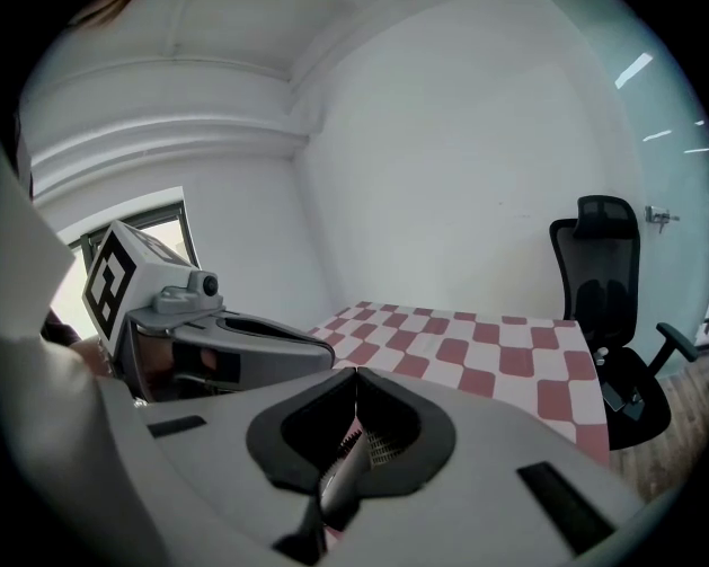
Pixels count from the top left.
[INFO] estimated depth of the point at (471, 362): 29 cm
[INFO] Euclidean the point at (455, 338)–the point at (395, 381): 39 cm
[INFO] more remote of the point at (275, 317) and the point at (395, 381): the point at (275, 317)
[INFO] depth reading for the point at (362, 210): 119 cm
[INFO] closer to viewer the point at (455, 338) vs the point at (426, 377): the point at (426, 377)
